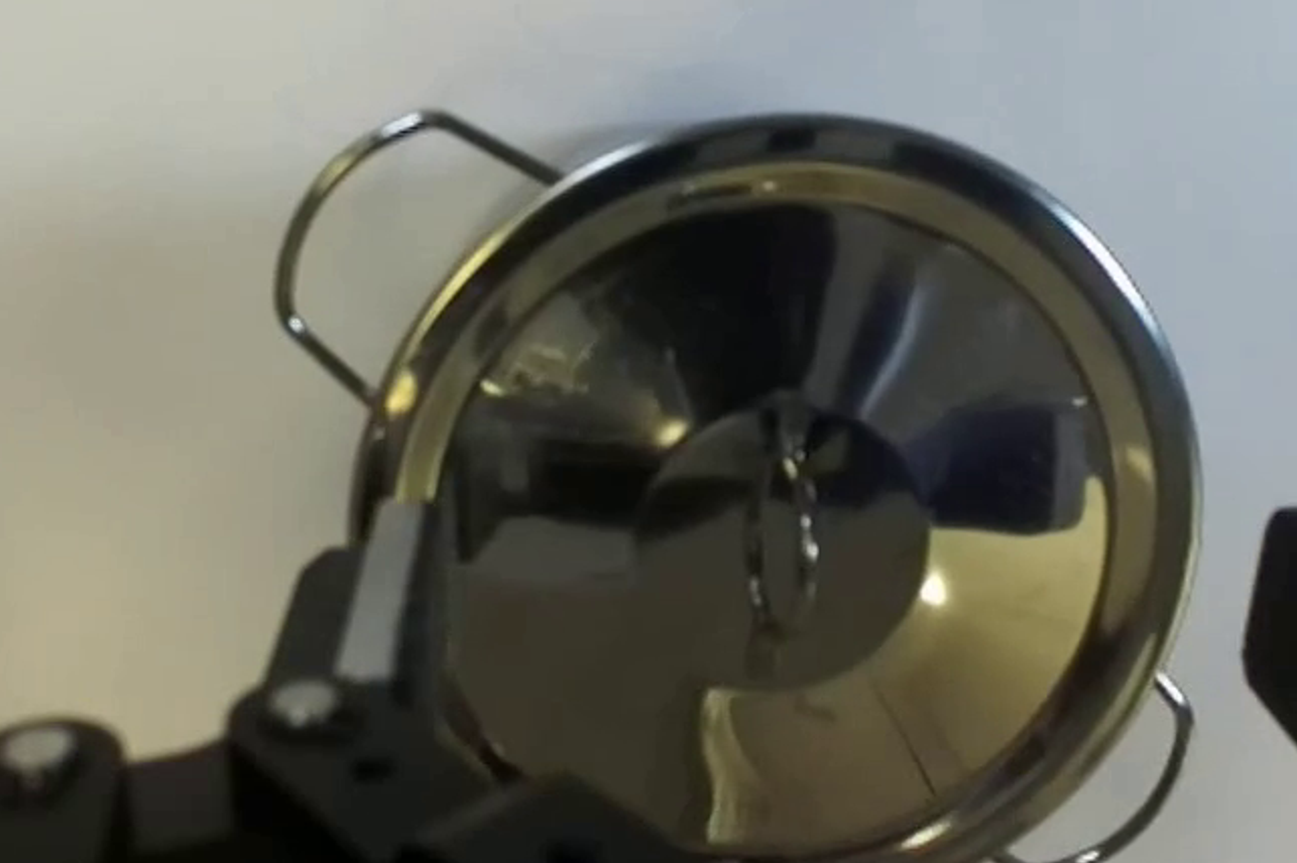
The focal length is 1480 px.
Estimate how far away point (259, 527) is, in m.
0.238
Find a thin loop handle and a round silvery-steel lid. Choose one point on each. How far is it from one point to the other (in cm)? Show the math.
Thin loop handle: pixel (424, 121), depth ≈ 22.3 cm
Round silvery-steel lid: pixel (781, 408), depth ≈ 17.5 cm
Offset in the image plane ≈ 6.3 cm
Depth offset = 22.3 - 17.5 = 4.8 cm
Straight-line distance = √(offset in the image plane² + depth offset²) = √(6.3² + 4.8²) = 7.9 cm
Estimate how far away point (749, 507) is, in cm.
17.6
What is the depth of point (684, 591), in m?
0.178
